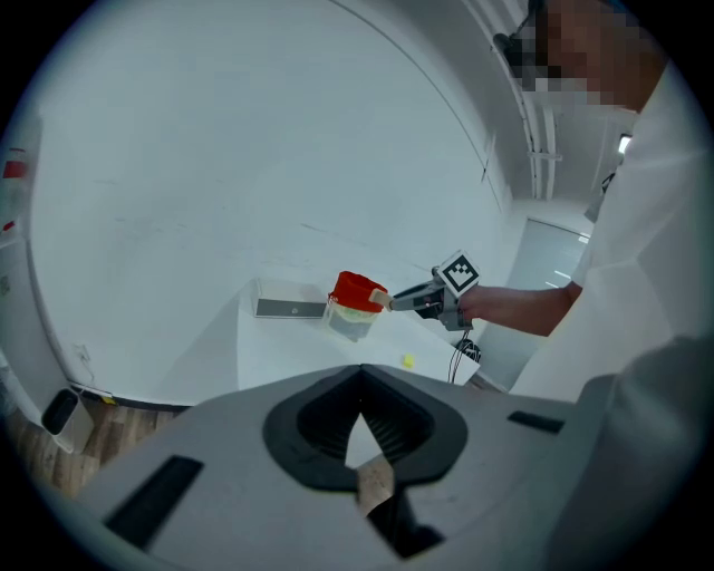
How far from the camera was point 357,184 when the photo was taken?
24.81 inches

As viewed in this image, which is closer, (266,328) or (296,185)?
(266,328)

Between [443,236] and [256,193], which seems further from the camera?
[443,236]

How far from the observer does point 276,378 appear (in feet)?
0.969

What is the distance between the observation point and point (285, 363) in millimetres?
346

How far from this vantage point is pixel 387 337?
646mm

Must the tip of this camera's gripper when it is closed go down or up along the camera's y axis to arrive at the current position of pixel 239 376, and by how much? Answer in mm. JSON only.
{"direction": "down", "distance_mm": 122}

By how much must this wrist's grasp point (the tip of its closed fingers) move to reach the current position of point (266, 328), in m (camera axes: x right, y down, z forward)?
(-0.269, 0.068, 0.320)

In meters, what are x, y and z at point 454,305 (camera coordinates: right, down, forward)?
(0.183, 0.038, 0.296)

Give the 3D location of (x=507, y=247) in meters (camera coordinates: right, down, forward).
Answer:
(2.189, -0.568, 1.989)

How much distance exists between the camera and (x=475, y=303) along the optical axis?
11.45 inches

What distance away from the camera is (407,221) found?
85.1 centimetres

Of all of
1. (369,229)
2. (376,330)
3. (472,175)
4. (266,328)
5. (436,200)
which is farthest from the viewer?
(472,175)

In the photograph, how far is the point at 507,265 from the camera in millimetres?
1952

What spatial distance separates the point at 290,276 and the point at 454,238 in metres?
1.200

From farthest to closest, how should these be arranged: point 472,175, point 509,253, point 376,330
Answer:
point 509,253, point 472,175, point 376,330

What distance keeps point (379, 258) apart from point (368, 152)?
48.9 cm

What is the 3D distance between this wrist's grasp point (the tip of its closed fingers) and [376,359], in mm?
416

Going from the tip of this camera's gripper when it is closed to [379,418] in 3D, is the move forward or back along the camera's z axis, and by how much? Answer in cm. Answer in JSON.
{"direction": "back", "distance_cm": 2.6}

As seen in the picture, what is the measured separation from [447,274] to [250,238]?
57.7 cm

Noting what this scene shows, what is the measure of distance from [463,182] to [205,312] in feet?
5.499

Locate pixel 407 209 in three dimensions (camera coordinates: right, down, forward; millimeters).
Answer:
(255, -401, 822)

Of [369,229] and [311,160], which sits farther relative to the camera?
[369,229]

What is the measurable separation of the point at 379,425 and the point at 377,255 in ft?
2.547

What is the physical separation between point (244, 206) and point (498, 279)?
288.5cm

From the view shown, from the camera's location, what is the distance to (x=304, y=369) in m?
0.350

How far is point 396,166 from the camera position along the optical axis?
0.695 metres
